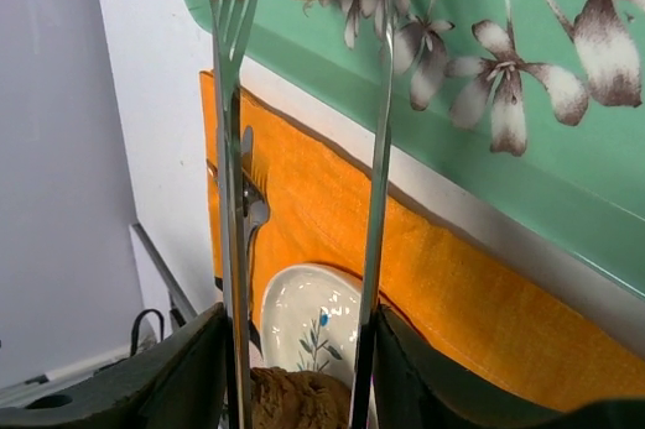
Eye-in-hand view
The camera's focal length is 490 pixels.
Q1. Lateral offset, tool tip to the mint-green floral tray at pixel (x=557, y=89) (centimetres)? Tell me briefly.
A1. 7.4cm right.

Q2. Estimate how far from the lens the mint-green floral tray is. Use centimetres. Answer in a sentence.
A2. It's about 13.8cm away.

